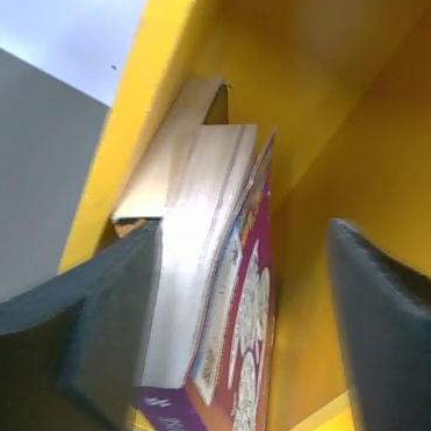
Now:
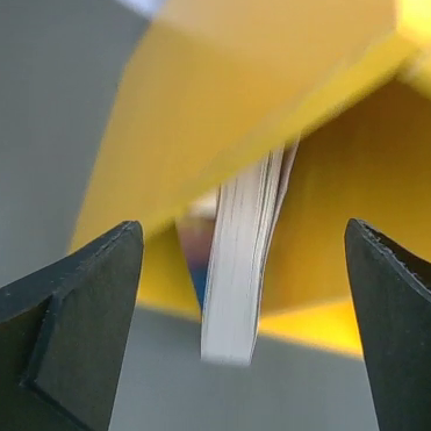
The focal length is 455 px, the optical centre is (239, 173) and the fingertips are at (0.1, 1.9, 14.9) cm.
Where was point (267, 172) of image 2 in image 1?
[233, 162]
